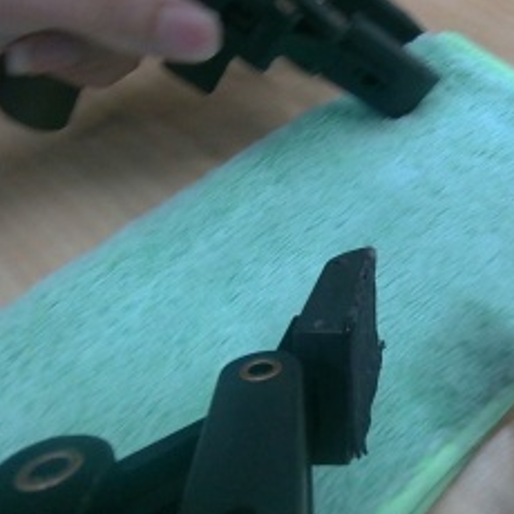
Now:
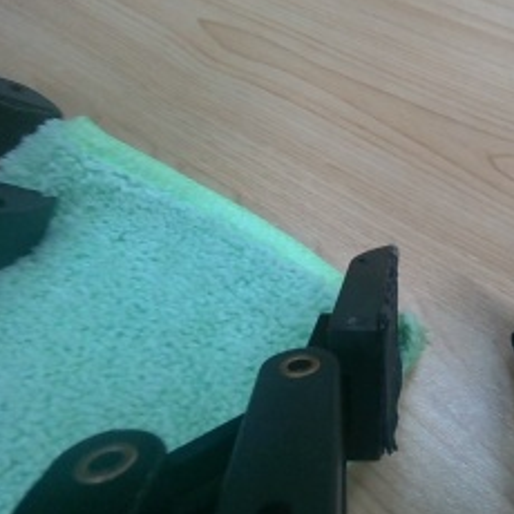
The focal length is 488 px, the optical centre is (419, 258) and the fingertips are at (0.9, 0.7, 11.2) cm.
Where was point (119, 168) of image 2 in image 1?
[473, 61]
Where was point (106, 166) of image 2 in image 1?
[464, 58]
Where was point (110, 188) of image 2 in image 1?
[467, 73]
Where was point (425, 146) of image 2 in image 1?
out of view
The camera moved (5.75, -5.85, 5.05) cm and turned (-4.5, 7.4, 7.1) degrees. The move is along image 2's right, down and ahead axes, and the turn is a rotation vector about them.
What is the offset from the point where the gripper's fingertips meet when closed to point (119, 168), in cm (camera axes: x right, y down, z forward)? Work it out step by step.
Match in image 1: (473, 61)
Lens distortion: small
Without the rotation = (473, 61) rotated by (4.5, -7.4, -7.1) degrees = (383, 14)
Shift in x = 383 - 119 = 264 px
Pixels from centre = 383 - 419 = -36 px
Depth = (focal length * move right - pixels from centre * move ahead) / shift = (488 * 5.75 - (-36) * 5.05) / 264 = (2806 - (-181.8)) / 264 = 2987.8 / 264 = 11.3 cm
Right of the camera = (x - centre x) * depth / focal length = (119 - 419) * 11.3 / 488 = -6.9 cm
Down from the camera = (y - centre y) * depth / focal length = (168 - 258) * 11.3 / 488 = -2.1 cm
From the fingertips = (right, down, depth) - fingertips = (-6.9, -2.1, 11.3) - (0.9, 0.7, 11.2) = (-7.8, -2.8, 0.1) cm
Between the fingers? no
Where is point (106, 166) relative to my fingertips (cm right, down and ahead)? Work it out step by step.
Match in image 1: (464, 58)
Lens distortion: small
Without the rotation = (464, 58) rotated by (4.5, -7.4, -7.1) degrees = (373, 11)
Shift in x = 373 - 106 = 267 px
Pixels from centre = 373 - 419 = -46 px
Depth = (focal length * move right - pixels from centre * move ahead) / shift = (488 * 5.75 - (-46) * 5.05) / 267 = (2806 - (-232.3)) / 267 = 3038.3 / 267 = 11.4 cm
Right of the camera = (x - centre x) * depth / focal length = (106 - 419) * 11.4 / 488 = -7.3 cm
Down from the camera = (y - centre y) * depth / focal length = (166 - 258) * 11.4 / 488 = -2.1 cm
From the fingertips = (right, down, depth) - fingertips = (-7.3, -2.1, 11.4) - (0.9, 0.7, 11.2) = (-8.2, -2.8, 0.2) cm
Between the fingers? no
